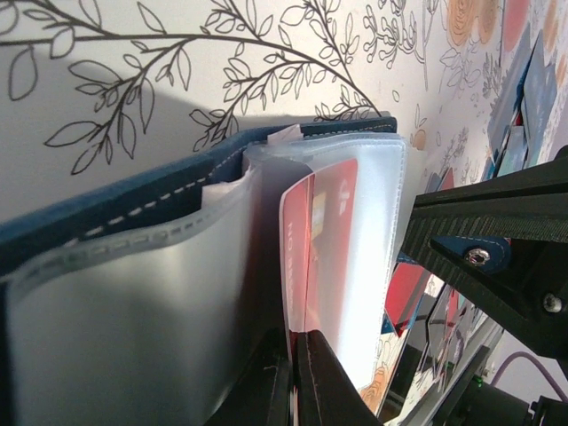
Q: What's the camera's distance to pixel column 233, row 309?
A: Depth: 8.0 centimeters.
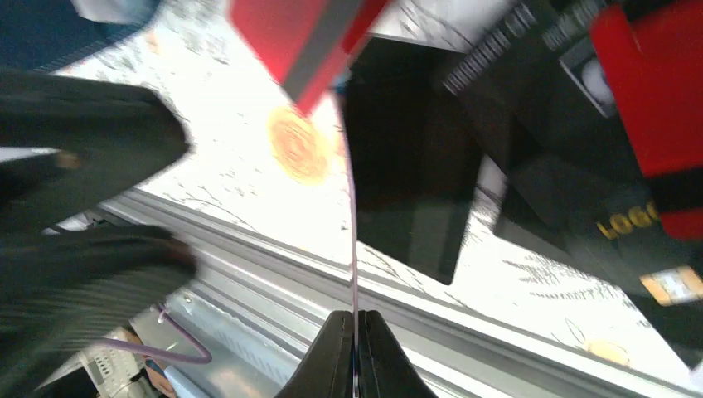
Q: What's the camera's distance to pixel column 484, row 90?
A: Depth: 9.6 centimeters.
